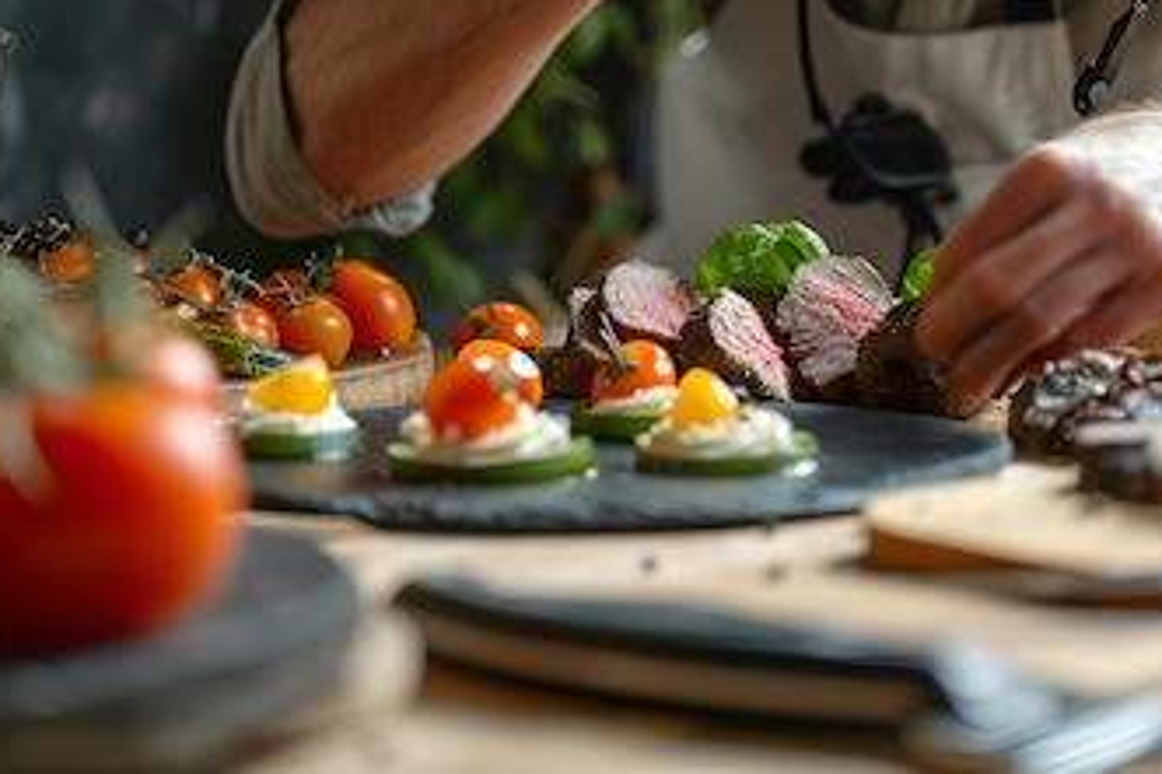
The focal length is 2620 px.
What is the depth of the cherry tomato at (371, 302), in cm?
174.7
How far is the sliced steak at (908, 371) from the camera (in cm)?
141.1
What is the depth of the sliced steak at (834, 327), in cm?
150.8
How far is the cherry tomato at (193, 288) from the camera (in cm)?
160.5
